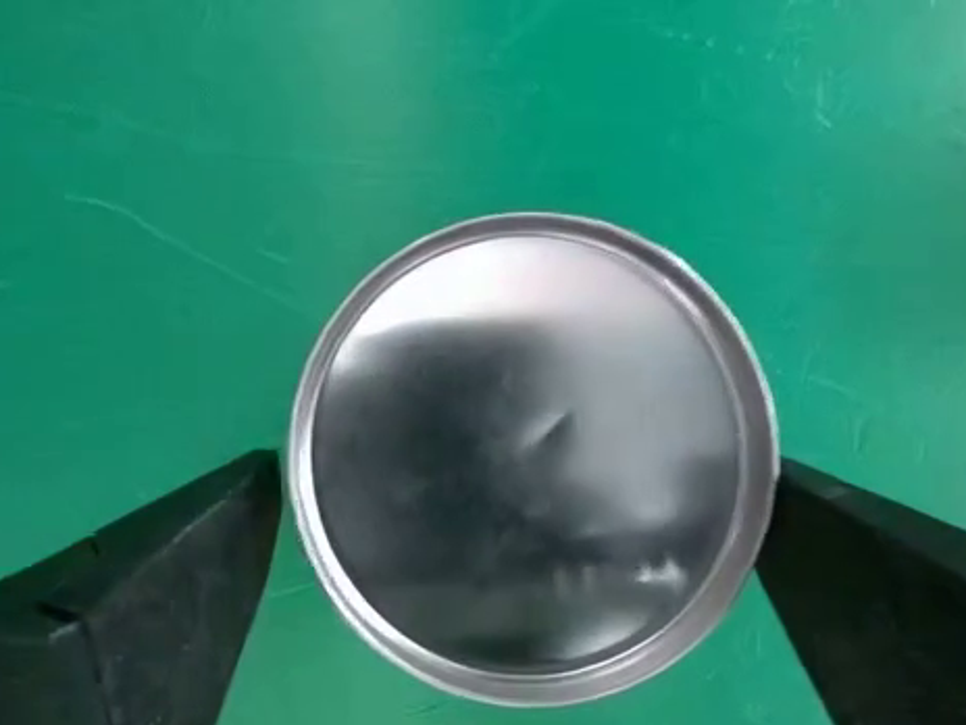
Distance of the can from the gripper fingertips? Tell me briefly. Roughly 0.3 inches.
